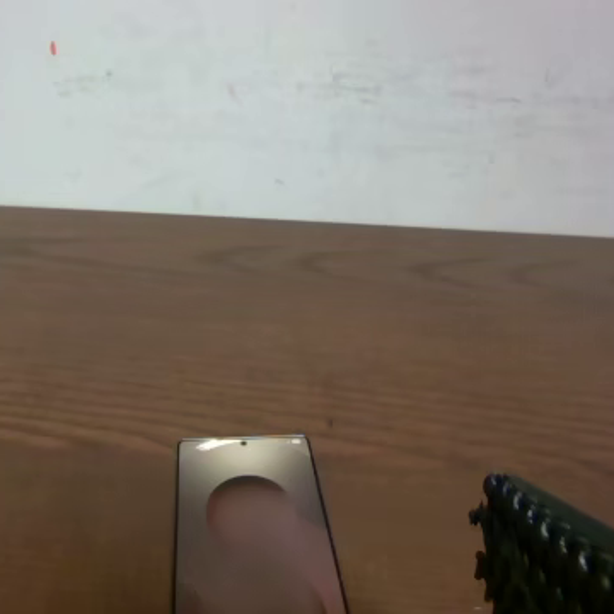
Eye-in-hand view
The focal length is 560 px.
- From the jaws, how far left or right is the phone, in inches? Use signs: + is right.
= +0.6
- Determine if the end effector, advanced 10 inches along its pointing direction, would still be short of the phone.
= no
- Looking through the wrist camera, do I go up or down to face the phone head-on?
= down
